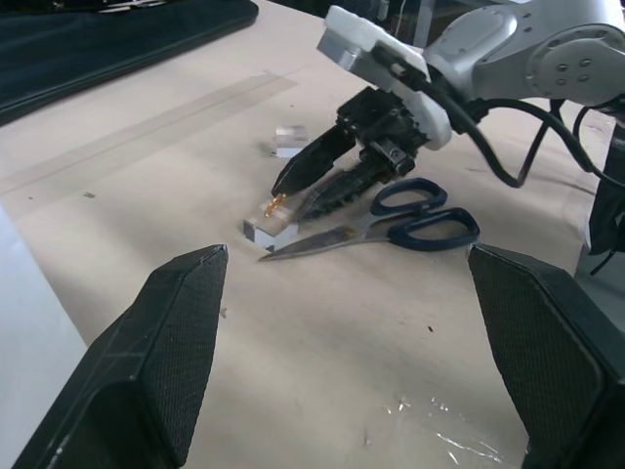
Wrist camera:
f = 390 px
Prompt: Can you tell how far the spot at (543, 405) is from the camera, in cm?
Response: About 6.9 cm.

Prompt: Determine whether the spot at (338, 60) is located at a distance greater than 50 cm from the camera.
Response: No

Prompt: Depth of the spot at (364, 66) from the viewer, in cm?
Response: Looks like 22.4 cm.

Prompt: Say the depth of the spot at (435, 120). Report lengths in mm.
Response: It's 249 mm away.

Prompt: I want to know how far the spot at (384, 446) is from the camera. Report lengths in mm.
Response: Estimated at 187 mm.

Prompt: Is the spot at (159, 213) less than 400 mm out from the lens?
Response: Yes

